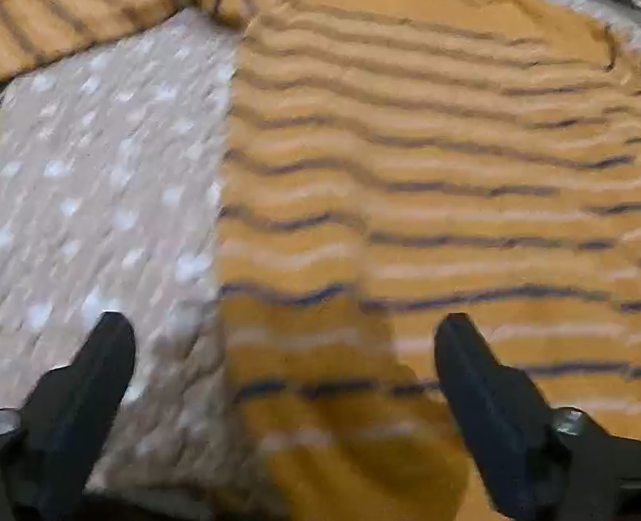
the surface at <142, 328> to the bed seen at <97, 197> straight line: 81 millimetres
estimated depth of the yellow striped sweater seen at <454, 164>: 300 millimetres
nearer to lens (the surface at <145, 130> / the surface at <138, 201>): The surface at <138, 201>
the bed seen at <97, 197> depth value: 239 millimetres
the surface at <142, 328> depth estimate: 205 millimetres
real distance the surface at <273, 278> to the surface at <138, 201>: 83 millimetres
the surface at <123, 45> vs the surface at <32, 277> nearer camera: The surface at <32, 277>
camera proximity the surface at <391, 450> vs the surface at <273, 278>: The surface at <391, 450>
